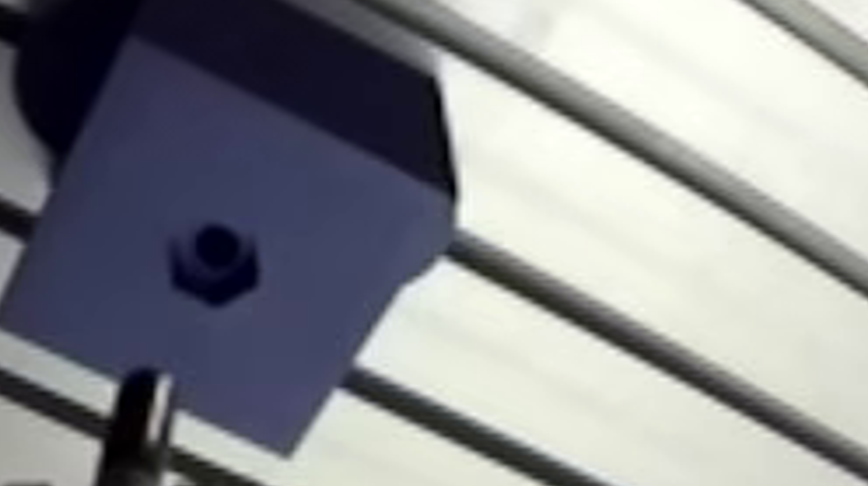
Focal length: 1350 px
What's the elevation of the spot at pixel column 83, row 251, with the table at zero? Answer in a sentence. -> Relative to the table, the height of the spot at pixel column 83, row 251 is 2.8 inches.
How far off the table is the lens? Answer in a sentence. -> The lens's height over the table is 12.5 inches.
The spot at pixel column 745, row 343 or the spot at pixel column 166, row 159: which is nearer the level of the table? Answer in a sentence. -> Of the spot at pixel column 745, row 343 and the spot at pixel column 166, row 159, the spot at pixel column 745, row 343 is lower.
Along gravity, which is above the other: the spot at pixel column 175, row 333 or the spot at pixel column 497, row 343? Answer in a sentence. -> The one that's higher is the spot at pixel column 175, row 333.
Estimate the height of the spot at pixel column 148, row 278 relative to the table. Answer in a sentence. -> Relative to the table, the height of the spot at pixel column 148, row 278 is 2.8 inches.
